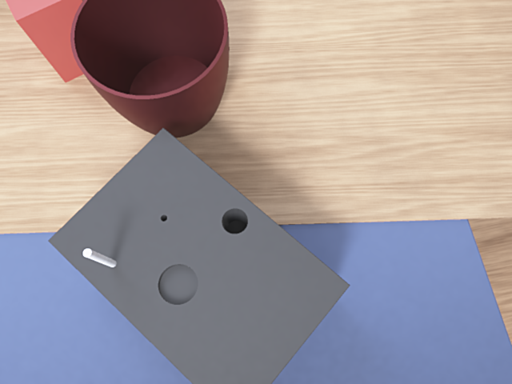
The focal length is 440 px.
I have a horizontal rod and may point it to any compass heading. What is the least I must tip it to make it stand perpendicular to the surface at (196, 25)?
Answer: 9 degrees
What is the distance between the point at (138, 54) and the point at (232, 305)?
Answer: 10 inches
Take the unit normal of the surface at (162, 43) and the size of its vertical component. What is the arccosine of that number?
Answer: 76 degrees
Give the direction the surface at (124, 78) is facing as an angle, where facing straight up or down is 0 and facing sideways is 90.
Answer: 75 degrees
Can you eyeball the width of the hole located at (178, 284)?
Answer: 1 inch
